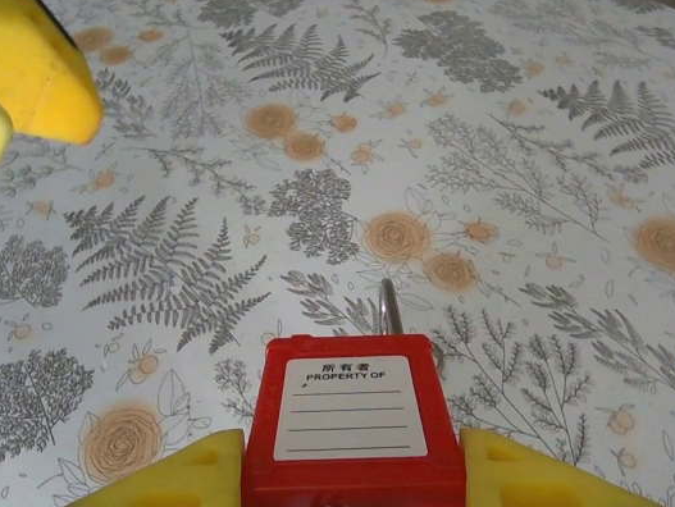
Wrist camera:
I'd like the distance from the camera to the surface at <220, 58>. 447 mm.
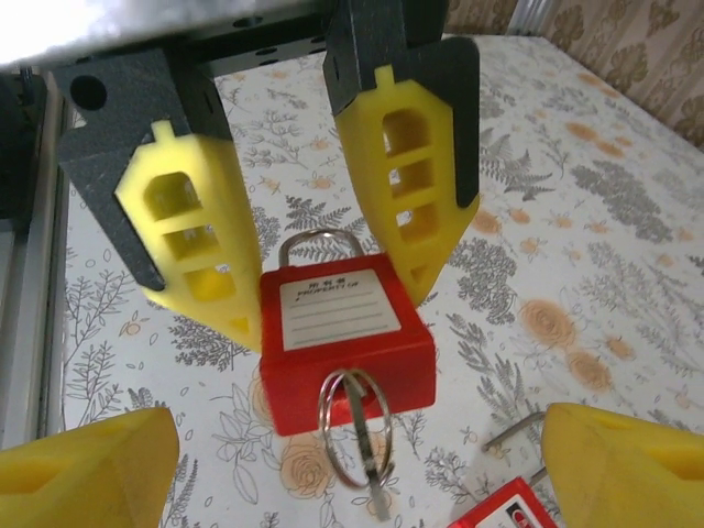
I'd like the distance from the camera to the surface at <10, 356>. 233 mm.
